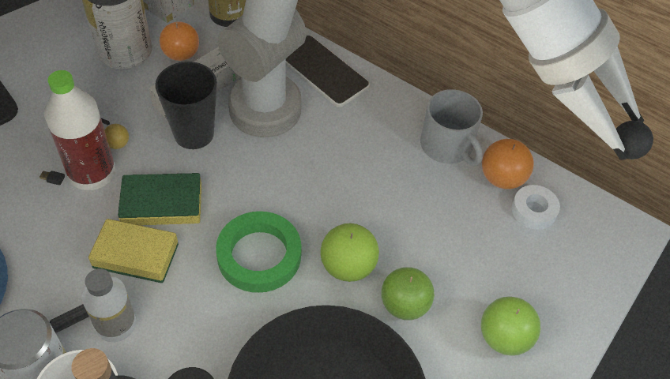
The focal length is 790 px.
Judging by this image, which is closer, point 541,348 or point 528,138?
point 541,348

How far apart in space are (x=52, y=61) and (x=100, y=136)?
0.283 metres

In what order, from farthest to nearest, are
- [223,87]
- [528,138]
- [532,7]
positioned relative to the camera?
1. [528,138]
2. [223,87]
3. [532,7]

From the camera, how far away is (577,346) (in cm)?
102.7

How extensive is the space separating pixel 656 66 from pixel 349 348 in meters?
0.670

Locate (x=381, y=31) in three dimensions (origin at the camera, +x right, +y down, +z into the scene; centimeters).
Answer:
(9.2, -31.5, 157.6)

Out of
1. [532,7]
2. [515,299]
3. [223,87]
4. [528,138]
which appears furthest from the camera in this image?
[528,138]

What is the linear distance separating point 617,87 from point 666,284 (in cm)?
133.9

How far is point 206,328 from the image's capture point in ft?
3.342

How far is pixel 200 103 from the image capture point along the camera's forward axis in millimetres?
1097

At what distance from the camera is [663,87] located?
1258 millimetres

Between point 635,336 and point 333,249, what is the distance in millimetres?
1155

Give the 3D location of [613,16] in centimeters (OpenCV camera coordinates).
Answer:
(43.3, -27.0, 122.7)

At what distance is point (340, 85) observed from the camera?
126.7 centimetres

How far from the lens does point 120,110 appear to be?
122.7 cm

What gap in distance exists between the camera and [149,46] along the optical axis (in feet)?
4.207

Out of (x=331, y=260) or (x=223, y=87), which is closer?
(x=331, y=260)

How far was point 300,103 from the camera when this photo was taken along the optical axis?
121.0 cm

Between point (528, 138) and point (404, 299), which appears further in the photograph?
point (528, 138)

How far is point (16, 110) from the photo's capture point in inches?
47.64

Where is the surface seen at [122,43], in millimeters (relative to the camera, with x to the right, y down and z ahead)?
(-331, -227, 1227)

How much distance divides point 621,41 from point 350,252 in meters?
0.585

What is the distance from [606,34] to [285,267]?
51.5 cm
